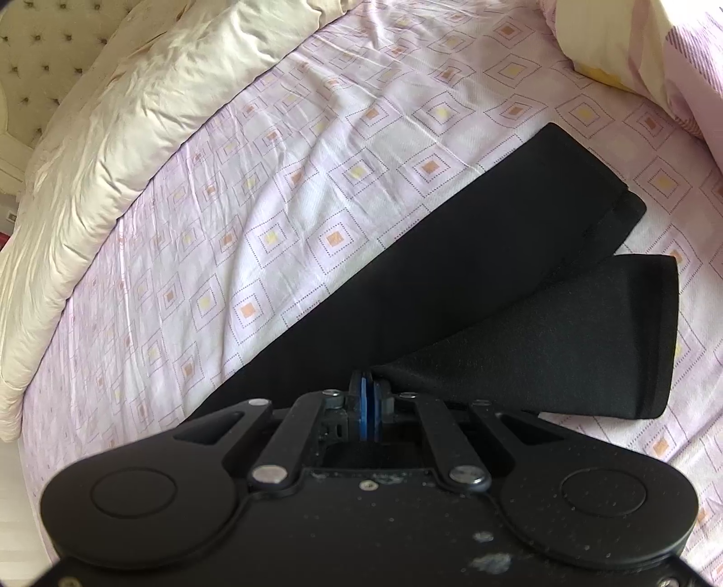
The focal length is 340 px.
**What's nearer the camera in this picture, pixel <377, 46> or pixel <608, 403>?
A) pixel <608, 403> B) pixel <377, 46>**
A

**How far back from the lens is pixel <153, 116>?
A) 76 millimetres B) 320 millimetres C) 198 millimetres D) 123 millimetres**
B

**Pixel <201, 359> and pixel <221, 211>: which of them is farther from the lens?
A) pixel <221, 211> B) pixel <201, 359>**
A

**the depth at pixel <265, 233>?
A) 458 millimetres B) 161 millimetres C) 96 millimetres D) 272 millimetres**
D

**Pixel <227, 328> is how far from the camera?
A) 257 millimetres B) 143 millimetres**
A

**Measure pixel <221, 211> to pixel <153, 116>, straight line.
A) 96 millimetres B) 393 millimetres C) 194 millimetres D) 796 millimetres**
C

